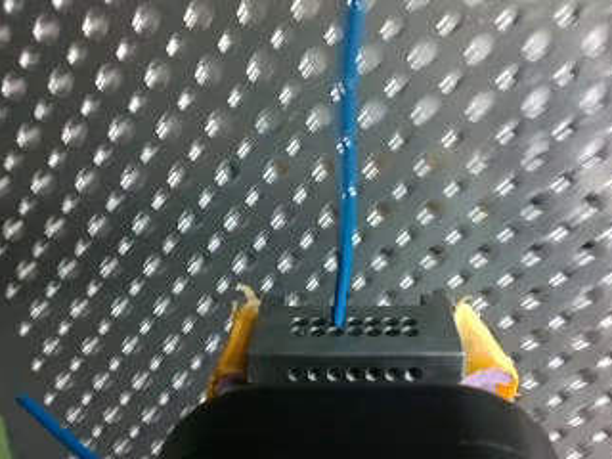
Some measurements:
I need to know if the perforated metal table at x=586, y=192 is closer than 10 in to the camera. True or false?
True
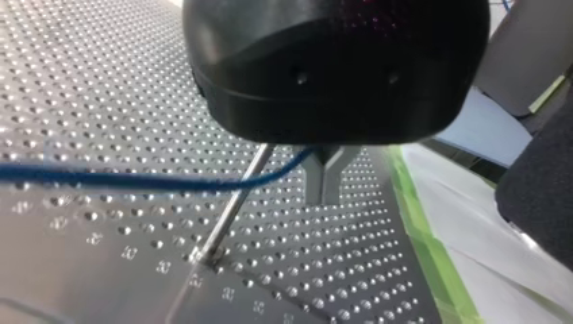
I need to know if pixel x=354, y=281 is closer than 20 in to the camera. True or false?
True
